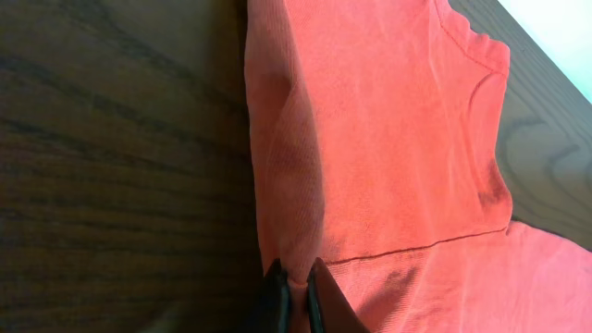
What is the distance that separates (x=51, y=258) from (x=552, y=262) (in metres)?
0.371

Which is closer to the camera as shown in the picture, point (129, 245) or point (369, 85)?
point (129, 245)

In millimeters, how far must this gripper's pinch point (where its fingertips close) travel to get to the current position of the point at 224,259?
25

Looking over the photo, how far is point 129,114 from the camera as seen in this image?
8.5 cm

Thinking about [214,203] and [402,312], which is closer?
[214,203]

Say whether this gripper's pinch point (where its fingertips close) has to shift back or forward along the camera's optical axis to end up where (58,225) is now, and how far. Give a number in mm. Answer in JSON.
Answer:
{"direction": "back", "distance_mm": 20}

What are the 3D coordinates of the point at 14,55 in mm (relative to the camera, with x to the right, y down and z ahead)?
(-68, -27, 71)

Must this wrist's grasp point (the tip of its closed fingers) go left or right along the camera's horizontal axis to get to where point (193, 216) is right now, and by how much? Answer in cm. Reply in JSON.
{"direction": "left", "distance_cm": 3.2}

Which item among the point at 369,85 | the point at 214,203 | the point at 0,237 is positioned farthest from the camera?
the point at 369,85

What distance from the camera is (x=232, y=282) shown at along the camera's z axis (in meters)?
0.102

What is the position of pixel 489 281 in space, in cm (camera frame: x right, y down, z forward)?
(13.4, 8.0, 20.8)

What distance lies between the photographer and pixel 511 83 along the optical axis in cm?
23.6

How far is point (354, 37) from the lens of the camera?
13.4 centimetres

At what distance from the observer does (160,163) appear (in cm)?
9.0

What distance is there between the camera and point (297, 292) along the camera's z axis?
7.9cm

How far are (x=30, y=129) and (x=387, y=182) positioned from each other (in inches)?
5.19

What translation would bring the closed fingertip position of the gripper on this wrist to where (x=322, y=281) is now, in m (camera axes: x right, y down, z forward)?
(0.007, -0.005, -0.021)

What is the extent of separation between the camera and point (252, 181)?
10.7 cm

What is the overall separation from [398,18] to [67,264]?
0.165 meters

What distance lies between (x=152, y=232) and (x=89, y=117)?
36 mm

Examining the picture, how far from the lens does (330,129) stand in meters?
0.125

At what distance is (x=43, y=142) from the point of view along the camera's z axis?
7.4 centimetres

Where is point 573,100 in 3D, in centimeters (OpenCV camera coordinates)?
(31.0, -7.5, 33.4)

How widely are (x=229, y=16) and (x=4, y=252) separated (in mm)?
91

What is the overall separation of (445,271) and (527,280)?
0.131m

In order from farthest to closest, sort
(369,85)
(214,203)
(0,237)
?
(369,85)
(214,203)
(0,237)
